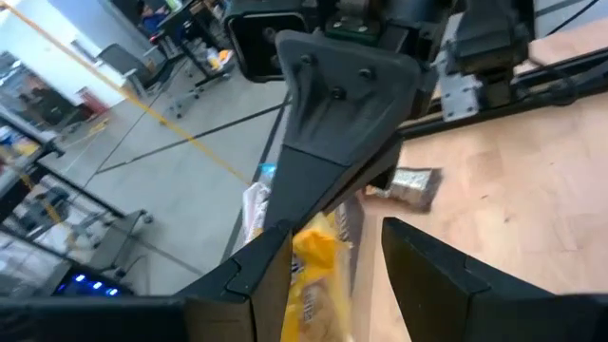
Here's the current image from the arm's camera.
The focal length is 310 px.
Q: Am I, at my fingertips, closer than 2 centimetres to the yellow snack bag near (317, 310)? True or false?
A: false
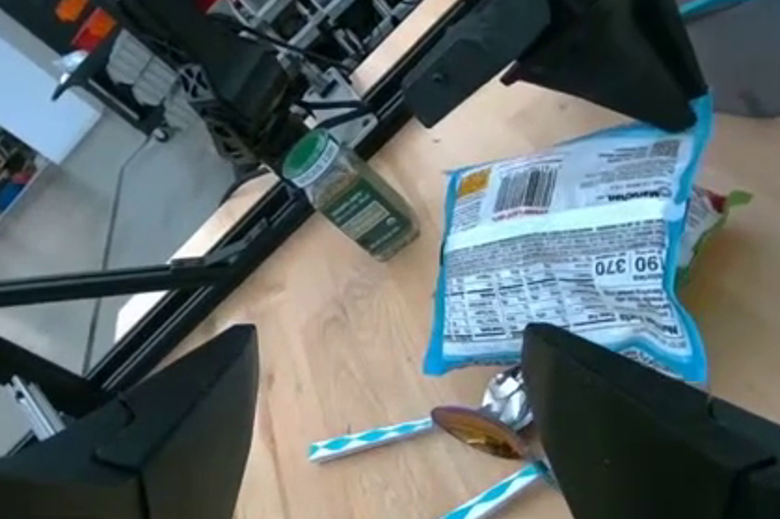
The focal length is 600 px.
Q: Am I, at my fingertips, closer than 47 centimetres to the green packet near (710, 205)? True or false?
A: true
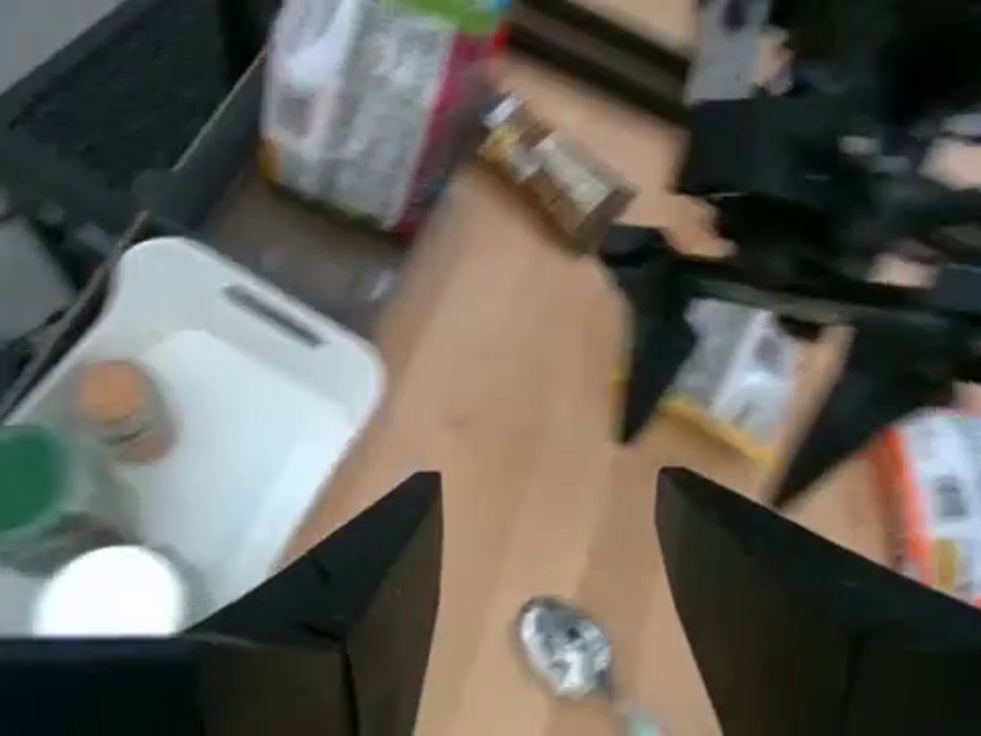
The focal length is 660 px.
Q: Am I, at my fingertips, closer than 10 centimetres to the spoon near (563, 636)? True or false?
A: false
